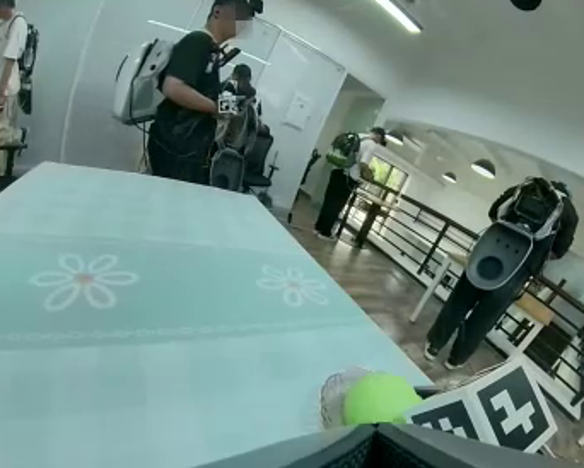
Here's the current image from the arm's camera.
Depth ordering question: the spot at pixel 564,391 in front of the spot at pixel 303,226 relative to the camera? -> yes
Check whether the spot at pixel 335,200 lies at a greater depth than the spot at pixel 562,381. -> yes
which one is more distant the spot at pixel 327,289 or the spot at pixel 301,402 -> spot at pixel 327,289
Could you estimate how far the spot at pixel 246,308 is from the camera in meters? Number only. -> 0.41
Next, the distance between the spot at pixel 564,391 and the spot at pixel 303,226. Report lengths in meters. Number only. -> 3.78
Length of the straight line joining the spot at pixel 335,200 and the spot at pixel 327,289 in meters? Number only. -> 2.93
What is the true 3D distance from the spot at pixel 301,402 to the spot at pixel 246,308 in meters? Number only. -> 0.18
